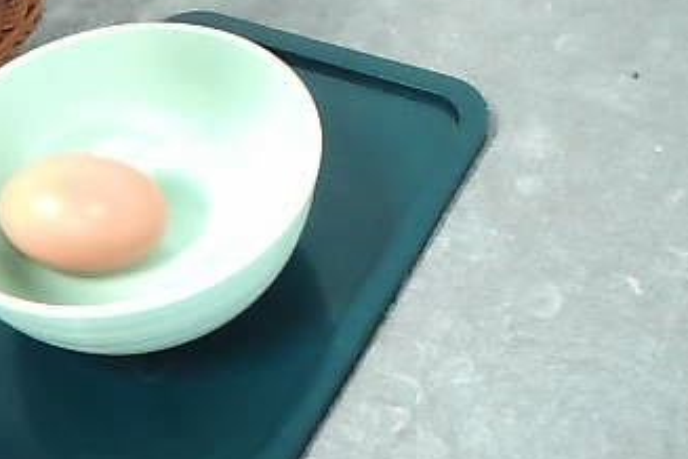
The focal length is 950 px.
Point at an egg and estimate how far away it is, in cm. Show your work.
Pixel: (83, 211)
Edges: (81, 152), (81, 272)
Span in the image = 272 - 152 = 120 px
Real span ≈ 4.3 cm
Depth = focal length · real span / span in the image = 950 · 4.3 / 120 = 34.0 cm
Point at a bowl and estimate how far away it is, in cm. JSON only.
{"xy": [190, 104], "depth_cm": 35.3}
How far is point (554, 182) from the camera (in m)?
0.371
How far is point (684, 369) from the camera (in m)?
0.318
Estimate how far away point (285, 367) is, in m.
0.329
